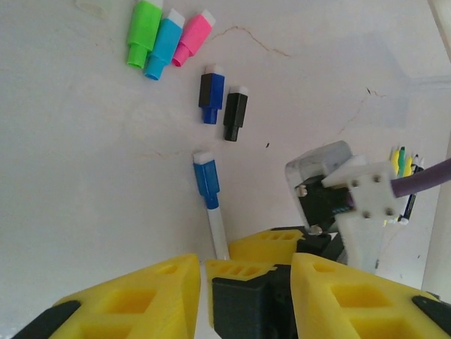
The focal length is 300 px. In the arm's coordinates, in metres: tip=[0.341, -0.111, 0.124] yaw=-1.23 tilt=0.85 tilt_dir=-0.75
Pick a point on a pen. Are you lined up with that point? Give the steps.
Pen: pixel (217, 230)
Going straight down, the gripper lands at: (113, 208)
Error right in the picture ≈ 0.075 m
Error up in the picture ≈ -0.031 m
Picture right, in the arm's axes = (cos(yaw), sin(yaw)) = (cos(-1.23), sin(-1.23)) = (0.334, -0.942)
Picture up, in the arm's axes = (-sin(yaw), cos(yaw)) = (0.942, 0.334)
Move = error right × picture right + error up × picture up = 0.075 × (0.334, -0.942) + (-0.031) × (0.942, 0.334) = (-0.004, -0.081) m
New position = tip + move = (0.341, -0.111) + (-0.004, -0.081) = (0.337, -0.192) m
Distance to move = √((-0.004)² + (-0.081)²) = 0.081 m
Lined up (within 0.02 m)? 0.081 ≥ 0.02, so no
